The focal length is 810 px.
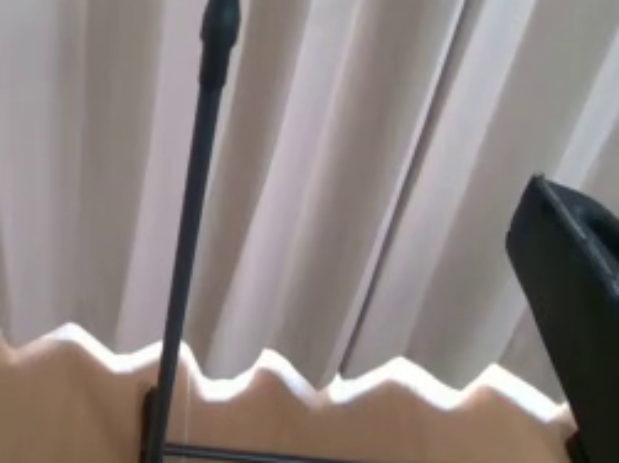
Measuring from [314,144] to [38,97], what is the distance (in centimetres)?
39.8

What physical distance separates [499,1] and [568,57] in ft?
0.495

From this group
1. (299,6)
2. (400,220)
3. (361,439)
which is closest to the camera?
(299,6)

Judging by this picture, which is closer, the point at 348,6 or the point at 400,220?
the point at 348,6

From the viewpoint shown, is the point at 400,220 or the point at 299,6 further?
the point at 400,220

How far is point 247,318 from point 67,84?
49.9cm

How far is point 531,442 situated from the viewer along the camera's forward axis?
1.522 m

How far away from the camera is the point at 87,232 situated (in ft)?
4.209

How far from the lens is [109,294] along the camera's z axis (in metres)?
1.351

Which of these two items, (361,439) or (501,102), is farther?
(361,439)

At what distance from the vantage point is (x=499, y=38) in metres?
1.062

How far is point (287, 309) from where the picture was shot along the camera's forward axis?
1.397 m

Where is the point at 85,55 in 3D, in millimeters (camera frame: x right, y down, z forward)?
(-309, -243, 1072)

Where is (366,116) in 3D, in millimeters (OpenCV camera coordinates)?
(72, -158, 1137)

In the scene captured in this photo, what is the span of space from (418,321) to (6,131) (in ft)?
2.551

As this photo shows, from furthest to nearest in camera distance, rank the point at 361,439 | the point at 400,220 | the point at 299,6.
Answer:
the point at 361,439 → the point at 400,220 → the point at 299,6

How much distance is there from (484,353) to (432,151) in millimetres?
487

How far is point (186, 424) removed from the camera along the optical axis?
137.8 centimetres

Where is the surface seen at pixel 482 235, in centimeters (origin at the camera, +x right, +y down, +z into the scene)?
(26.0, 0.6, 131.8)

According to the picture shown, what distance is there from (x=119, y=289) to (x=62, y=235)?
134mm

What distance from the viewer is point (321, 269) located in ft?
4.337

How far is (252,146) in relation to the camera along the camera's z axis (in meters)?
1.137

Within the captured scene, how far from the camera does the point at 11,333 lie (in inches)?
55.01
